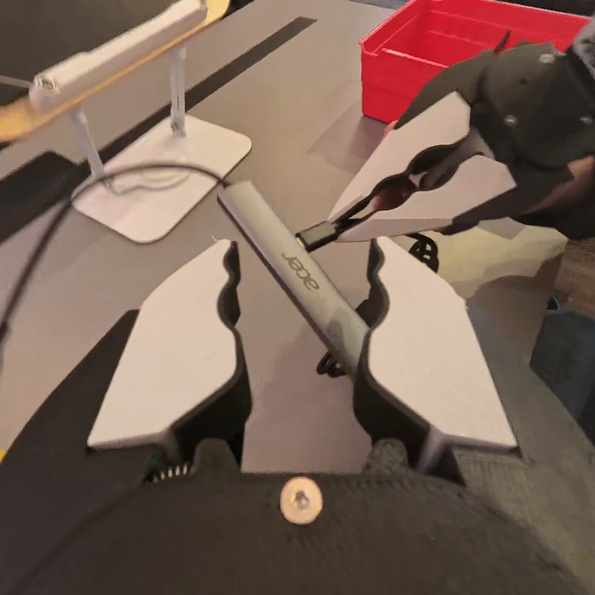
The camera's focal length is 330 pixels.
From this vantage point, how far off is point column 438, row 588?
Around 44 mm.
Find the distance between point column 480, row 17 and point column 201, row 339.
Around 652 mm.
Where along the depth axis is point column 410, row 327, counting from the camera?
Around 85 mm.
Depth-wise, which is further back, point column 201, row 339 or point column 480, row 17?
Point column 480, row 17.
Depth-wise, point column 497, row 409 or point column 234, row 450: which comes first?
Point column 497, row 409.
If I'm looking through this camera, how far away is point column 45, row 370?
Around 339 mm.
